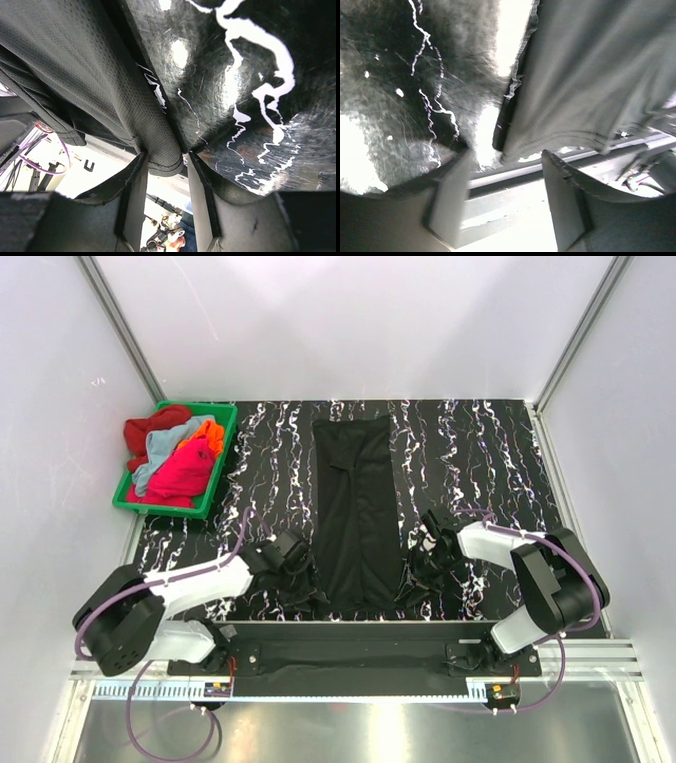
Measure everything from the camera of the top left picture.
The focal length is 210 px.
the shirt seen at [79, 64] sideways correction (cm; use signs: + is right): -4.5
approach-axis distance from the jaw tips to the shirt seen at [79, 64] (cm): 1.2
